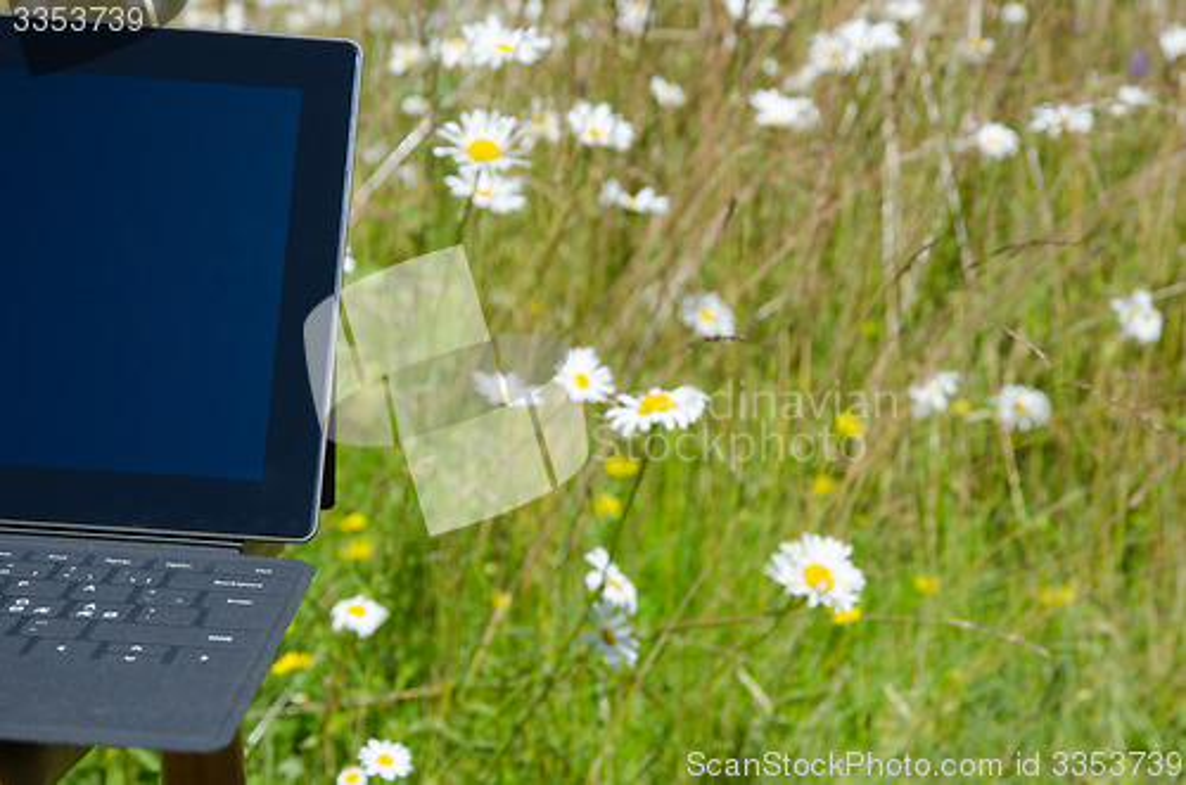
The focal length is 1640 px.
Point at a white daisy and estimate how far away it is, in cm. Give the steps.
Pixel: (817, 572)
Opposite edges: (774, 553), (862, 589)
Size in pixels = √((862 - 774)² + (589 - 553)²) = 95 px
True size ≈ 4.4 cm
Depth = focal length × true size / size in pixels = 1640 × 4.4 / 95 = 76.0 cm
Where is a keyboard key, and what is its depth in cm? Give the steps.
Pixel: (169, 636)
Opposite edges: (91, 632), (257, 639)
Size in pixels = √((257 - 91)² + (639 - 632)²) = 166 px
True size ≈ 5.2 cm
Depth = focal length × true size / size in pixels = 1640 × 5.2 / 166 = 51.4 cm
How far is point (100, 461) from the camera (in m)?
0.57
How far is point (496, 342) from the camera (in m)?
0.96
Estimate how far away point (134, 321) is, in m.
0.57
